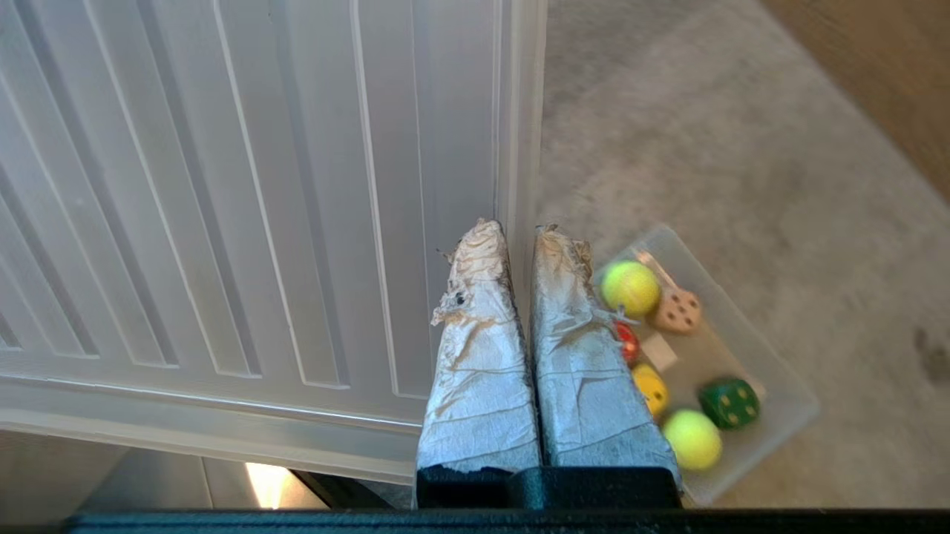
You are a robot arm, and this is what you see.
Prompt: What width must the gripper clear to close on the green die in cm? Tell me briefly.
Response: I'd put it at 6.1 centimeters.

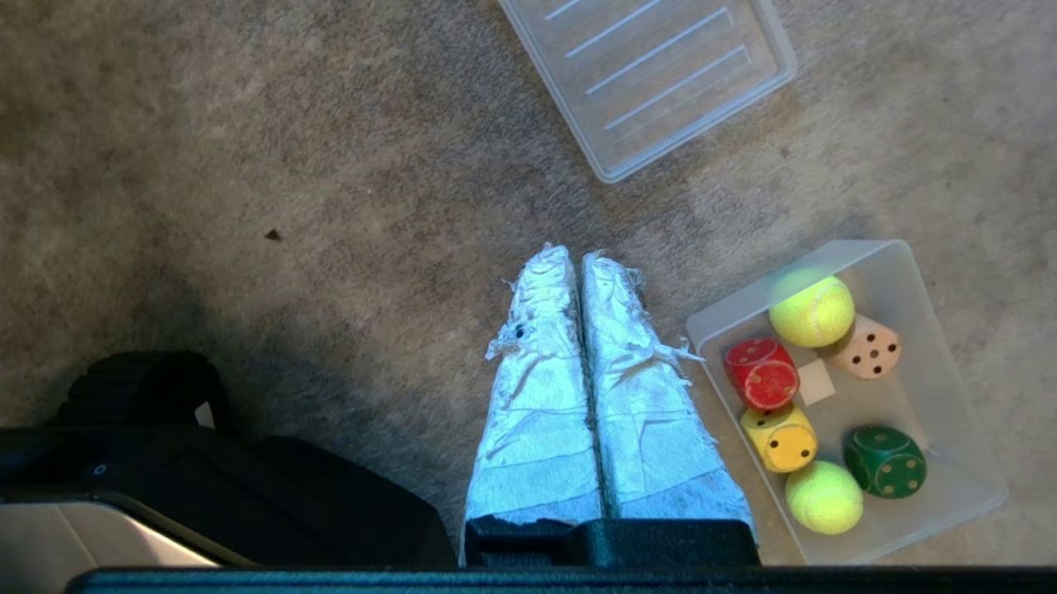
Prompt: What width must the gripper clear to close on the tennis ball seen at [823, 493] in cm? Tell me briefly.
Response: I'd put it at 6.4 centimeters.

